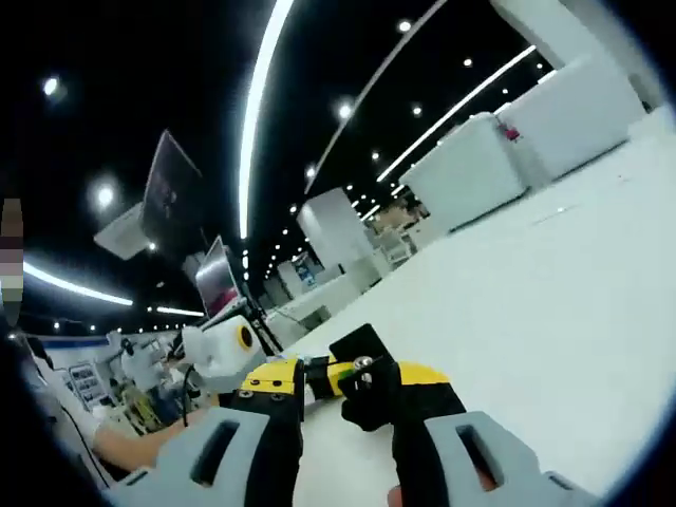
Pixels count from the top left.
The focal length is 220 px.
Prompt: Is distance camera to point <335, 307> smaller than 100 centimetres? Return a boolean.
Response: false

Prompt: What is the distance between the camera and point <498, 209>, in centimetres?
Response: Close to 60.3 centimetres.

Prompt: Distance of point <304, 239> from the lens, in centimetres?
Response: Roughly 532.7 centimetres.

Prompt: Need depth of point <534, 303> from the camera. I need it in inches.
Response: 5.5 inches, roughly.

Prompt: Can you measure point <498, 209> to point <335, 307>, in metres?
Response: Looks like 1.733 metres.

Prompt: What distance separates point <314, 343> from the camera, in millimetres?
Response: It's about 464 millimetres away.

